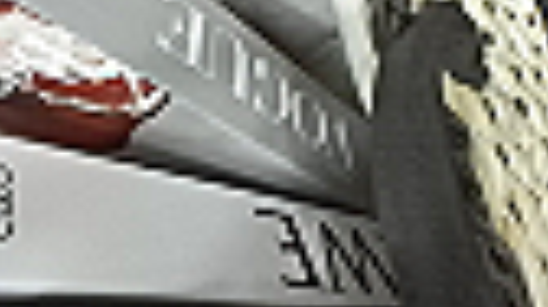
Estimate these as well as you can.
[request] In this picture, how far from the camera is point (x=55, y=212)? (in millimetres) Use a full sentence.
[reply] Point (x=55, y=212) lies at roughly 140 millimetres from the camera.
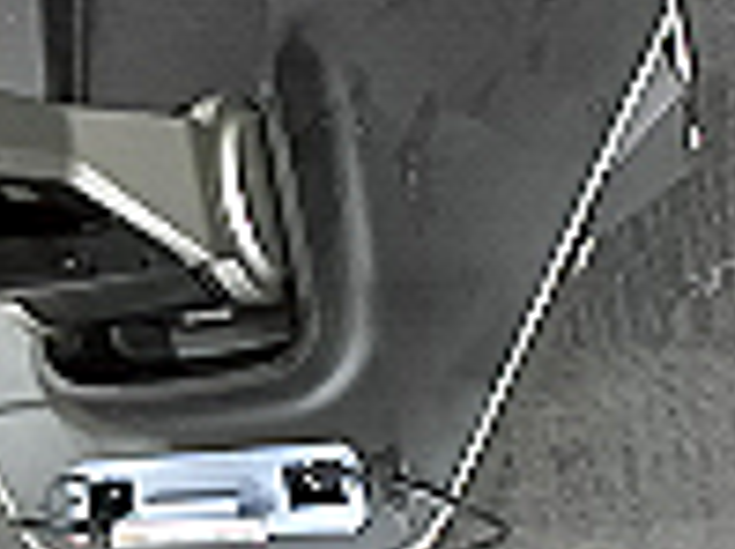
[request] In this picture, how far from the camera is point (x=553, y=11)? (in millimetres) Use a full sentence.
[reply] Point (x=553, y=11) lies at roughly 383 millimetres from the camera.
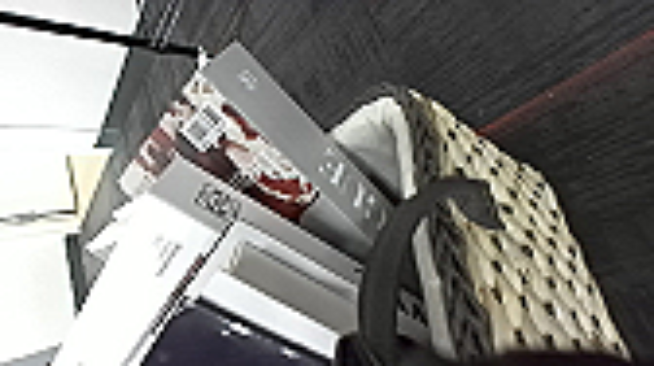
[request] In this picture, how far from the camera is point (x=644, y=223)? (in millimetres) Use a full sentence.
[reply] Point (x=644, y=223) lies at roughly 250 millimetres from the camera.
